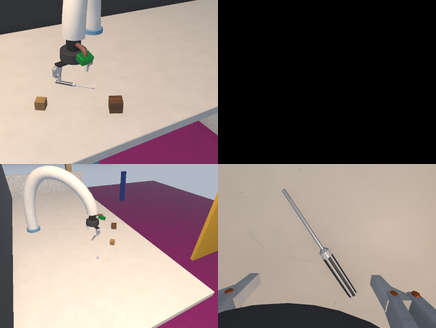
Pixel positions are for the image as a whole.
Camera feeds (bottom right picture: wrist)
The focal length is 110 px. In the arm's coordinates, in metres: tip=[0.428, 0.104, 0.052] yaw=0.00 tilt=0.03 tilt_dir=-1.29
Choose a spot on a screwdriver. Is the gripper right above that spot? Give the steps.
Screwdriver: pixel (326, 255)
Spot straight below the gripper: (317, 263)
Gap right in the image ≈ 0.010 m
Gap up in the image ≈ 0.017 m
Image right, in the arm's axes = (cos(yaw), sin(yaw)) = (cos(0.00), sin(0.00)) = (1.000, 0.000)
Image up, in the arm's axes = (-sin(yaw), cos(yaw)) = (0.000, 1.000)
Move = gap right · image right + gap up · image up = 0.010 · (1.000, 0.000) + 0.017 · (0.000, 1.000) = (0.010, 0.017) m
Goal = tip + move = (0.428, 0.104) + (0.010, 0.017) = (0.438, 0.121) m
Distance to move = √(0.010² + 0.017²) = 0.01972 m
Lined up (within 0.02 m)? 0.01972 < 0.02, so yes
